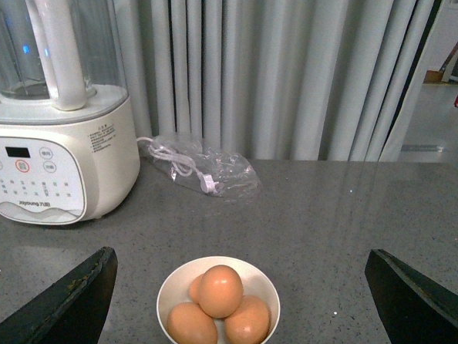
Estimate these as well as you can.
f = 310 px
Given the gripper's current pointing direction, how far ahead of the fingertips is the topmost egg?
It's 116 mm.

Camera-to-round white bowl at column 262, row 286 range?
Roughly 321 mm.

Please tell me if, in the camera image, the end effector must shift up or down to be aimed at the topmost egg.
Nudge it down.

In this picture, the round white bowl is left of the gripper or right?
I'm going with right.

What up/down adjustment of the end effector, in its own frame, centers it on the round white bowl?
The round white bowl is 180 mm down.

